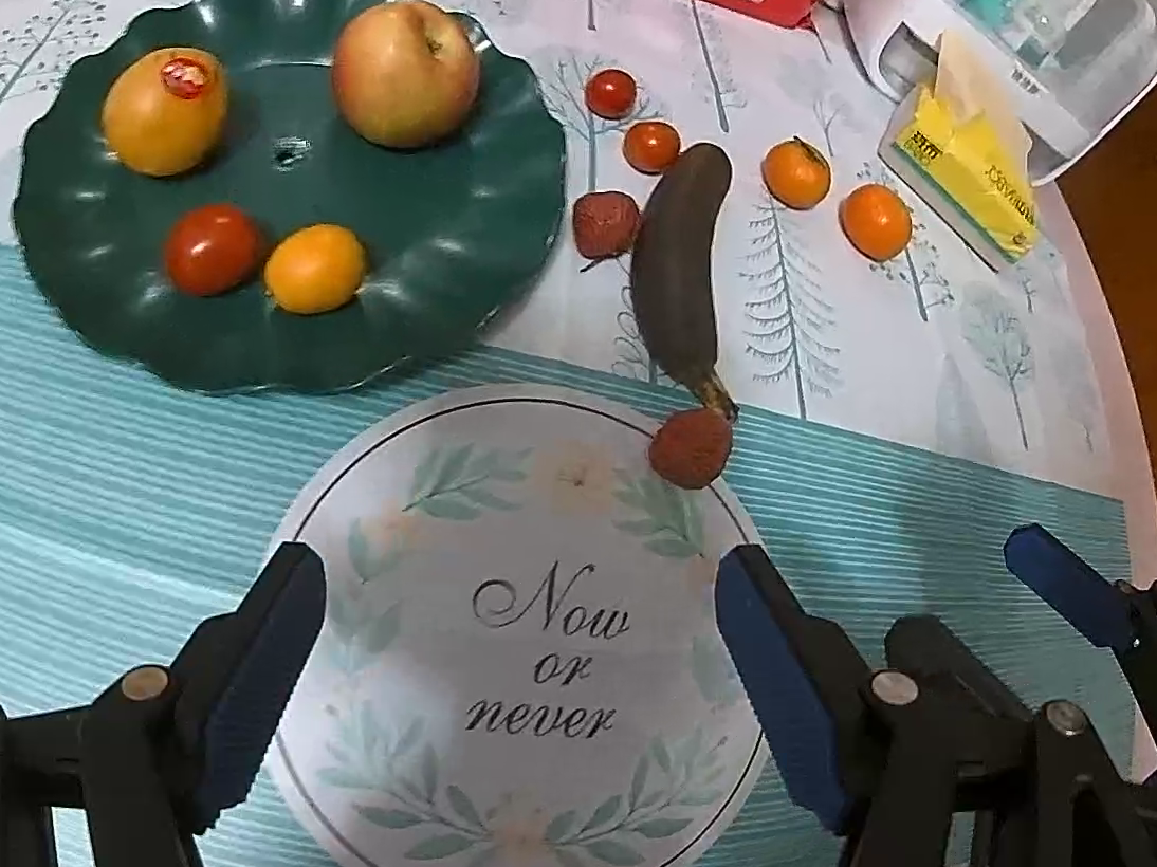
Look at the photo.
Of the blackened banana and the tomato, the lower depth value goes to the tomato.
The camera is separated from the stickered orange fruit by 20.8 cm.
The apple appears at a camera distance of 23.2 cm.
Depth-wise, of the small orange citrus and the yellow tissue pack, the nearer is the small orange citrus.
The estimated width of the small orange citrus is 3.8 cm.
